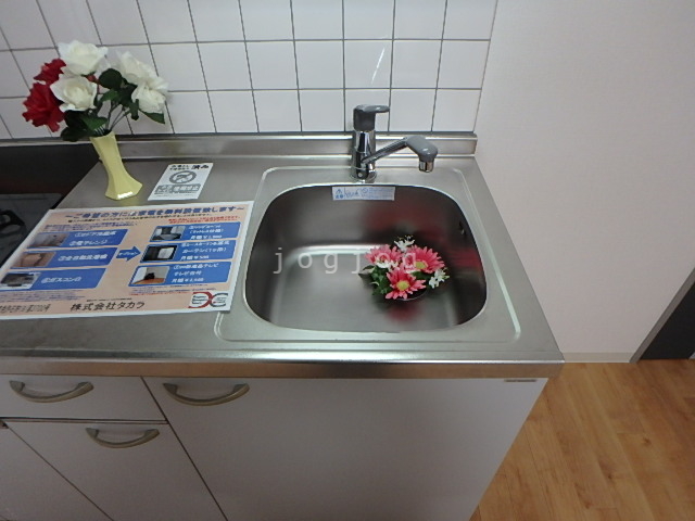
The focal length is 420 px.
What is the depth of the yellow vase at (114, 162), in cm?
85.5
